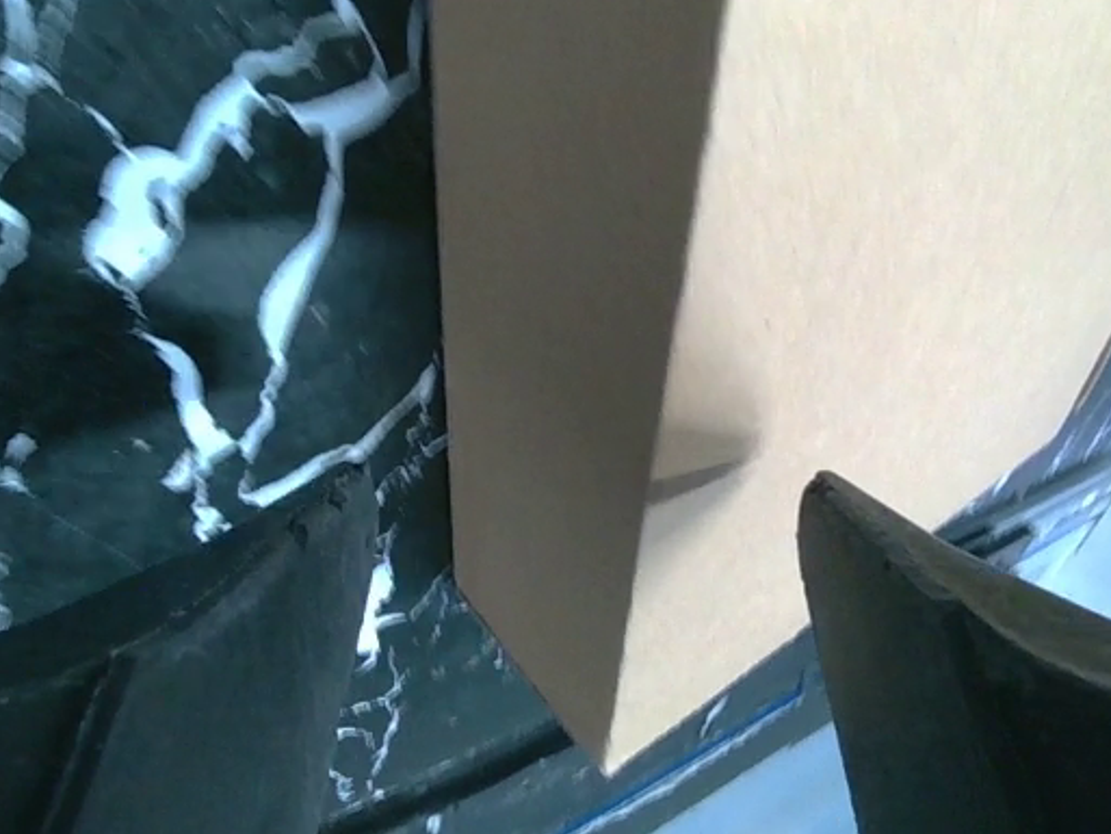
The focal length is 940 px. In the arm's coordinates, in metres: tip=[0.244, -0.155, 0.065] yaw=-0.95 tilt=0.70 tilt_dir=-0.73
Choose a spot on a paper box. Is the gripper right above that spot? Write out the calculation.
Paper box: pixel (841, 79)
Where the gripper would land: (583, 486)
Error right in the image ≈ 0.029 m
Error up in the image ≈ 0.066 m
Image right, in the arm's axes = (cos(yaw), sin(yaw)) = (cos(-0.95), sin(-0.95)) = (0.582, -0.813)
Image up, in the arm's axes = (-sin(yaw), cos(yaw)) = (0.813, 0.582)
Move = error right × image right + error up × image up = 0.029 × (0.582, -0.813) + 0.066 × (0.813, 0.582) = (0.071, 0.015) m
Target = tip + move = (0.244, -0.155) + (0.071, 0.015) = (0.315, -0.140) m
Length of the move = √(0.071² + 0.015²) = 0.073 m
Lined up (within 0.02 m)? 0.073 ≥ 0.02, so no
